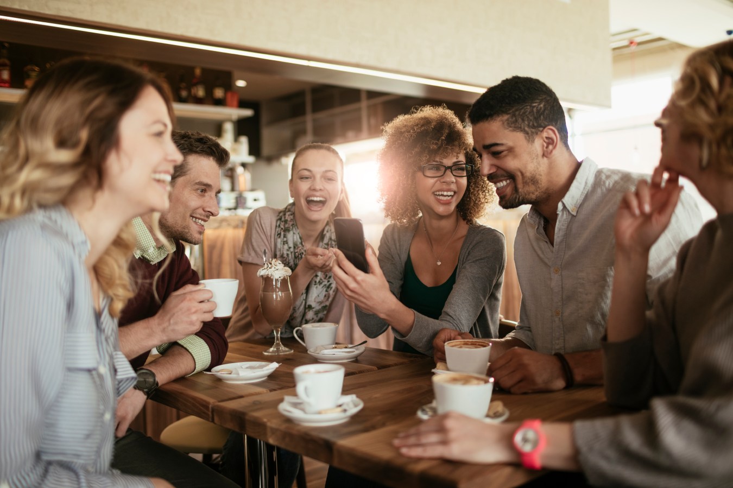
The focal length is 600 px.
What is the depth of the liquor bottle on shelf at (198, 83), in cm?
584.4
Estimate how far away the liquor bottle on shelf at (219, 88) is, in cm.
598.4
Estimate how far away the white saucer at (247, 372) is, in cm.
148.8
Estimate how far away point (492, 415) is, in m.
1.100
